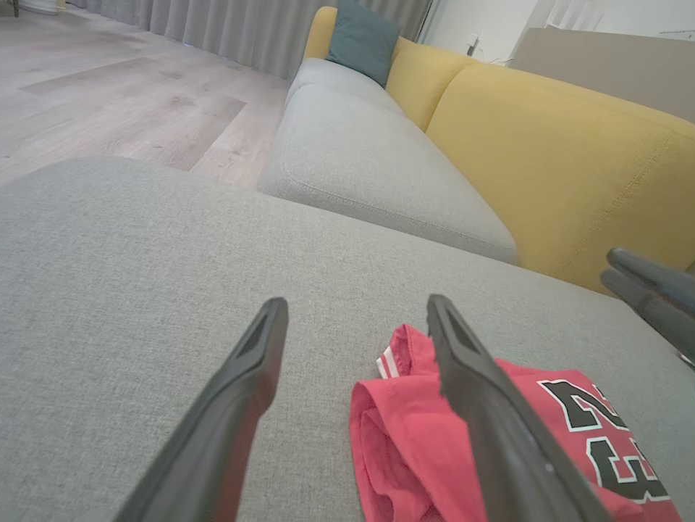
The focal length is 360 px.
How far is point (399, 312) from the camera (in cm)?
33.0
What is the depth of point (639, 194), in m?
0.635
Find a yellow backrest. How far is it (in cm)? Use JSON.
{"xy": [601, 175], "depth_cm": 67.7}
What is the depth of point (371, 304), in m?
0.326
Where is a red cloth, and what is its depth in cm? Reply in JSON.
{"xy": [411, 446], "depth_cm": 19.9}
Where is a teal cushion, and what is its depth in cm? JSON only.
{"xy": [363, 40], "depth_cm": 240.5}
